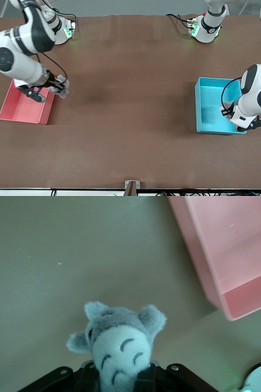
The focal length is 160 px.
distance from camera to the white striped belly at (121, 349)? 10.0 cm
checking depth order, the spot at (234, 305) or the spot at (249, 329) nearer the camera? the spot at (234, 305)
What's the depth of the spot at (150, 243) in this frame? 36.6 cm
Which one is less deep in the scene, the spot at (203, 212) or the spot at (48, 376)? the spot at (48, 376)
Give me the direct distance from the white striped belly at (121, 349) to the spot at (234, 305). 35.7 cm
